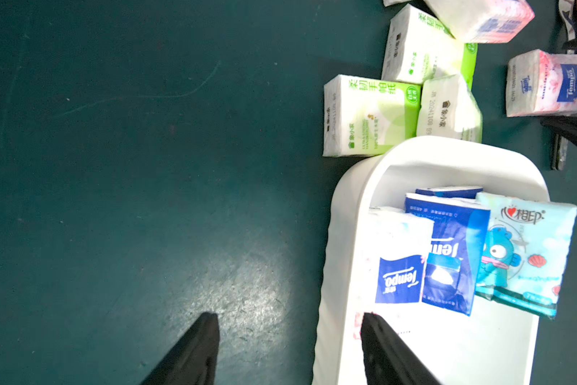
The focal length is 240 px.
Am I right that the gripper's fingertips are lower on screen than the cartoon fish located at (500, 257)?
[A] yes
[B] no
A
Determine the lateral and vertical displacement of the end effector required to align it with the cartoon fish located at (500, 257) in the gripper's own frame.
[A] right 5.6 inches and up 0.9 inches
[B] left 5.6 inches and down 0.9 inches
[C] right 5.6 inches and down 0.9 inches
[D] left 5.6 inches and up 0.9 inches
C
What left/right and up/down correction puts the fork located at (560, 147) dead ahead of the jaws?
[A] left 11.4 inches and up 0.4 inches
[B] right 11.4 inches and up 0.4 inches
B
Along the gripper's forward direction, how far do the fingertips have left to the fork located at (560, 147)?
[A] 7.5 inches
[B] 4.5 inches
A
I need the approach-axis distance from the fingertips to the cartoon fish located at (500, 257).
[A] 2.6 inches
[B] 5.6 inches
A
